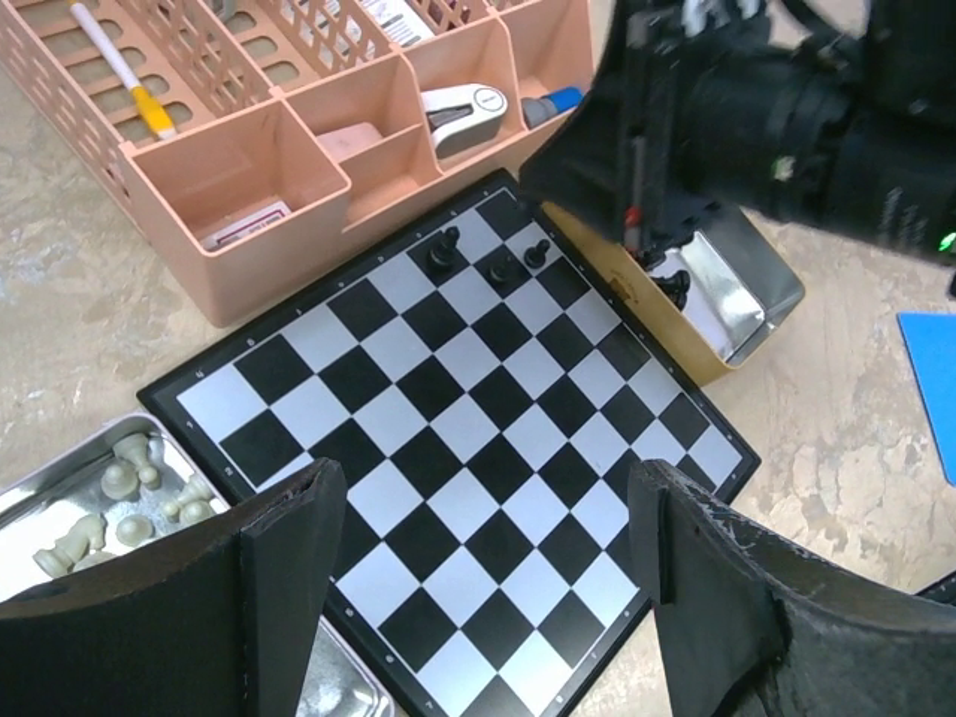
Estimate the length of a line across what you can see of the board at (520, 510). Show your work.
Real span ≈ 27.8 cm
Edges: (322, 281), (627, 635)
Apparent span = √((627 − 322)² + (635 − 281)²) = 467 px
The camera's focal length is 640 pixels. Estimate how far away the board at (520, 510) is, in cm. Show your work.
Depth = focal length × real span ÷ apparent span = 640 × 27.8 ÷ 467 = 38.1 cm
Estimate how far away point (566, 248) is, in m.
0.459
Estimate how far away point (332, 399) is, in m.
0.362
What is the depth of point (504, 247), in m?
0.440
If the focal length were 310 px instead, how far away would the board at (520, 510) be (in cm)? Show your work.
Depth = focal length × real span ÷ apparent span = 310 × 27.8 ÷ 467 = 18.5 cm
